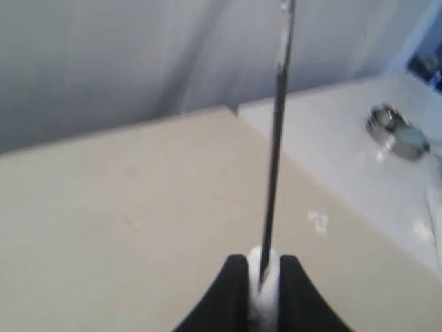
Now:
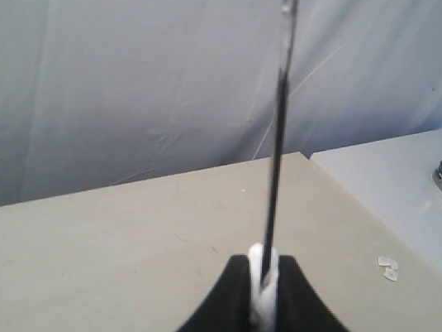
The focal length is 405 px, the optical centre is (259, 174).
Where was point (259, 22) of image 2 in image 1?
out of view
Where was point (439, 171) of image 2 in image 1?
[371, 122]
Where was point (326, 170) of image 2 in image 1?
[256, 128]
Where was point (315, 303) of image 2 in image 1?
on the gripper
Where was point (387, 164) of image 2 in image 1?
[321, 119]
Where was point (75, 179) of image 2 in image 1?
out of view
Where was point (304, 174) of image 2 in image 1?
[232, 134]
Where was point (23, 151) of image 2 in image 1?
out of view
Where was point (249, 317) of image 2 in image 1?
on the gripper
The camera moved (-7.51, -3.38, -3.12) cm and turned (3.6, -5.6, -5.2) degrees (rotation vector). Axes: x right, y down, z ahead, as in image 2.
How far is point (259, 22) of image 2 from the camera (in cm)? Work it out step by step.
Match in image 1: out of view, so can't triangulate
Depth ≈ 81.4 cm
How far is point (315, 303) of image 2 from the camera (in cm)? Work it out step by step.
Match in image 1: it moves with the camera, so can't triangulate
Depth ≈ 8.8 cm
